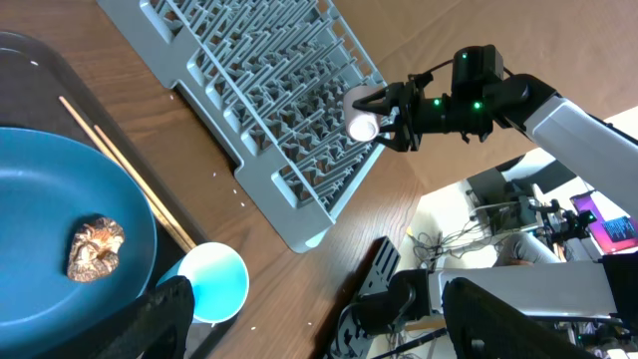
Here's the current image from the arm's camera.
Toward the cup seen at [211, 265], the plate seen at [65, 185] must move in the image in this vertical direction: down.
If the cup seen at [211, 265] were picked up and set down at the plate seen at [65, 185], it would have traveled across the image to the left.
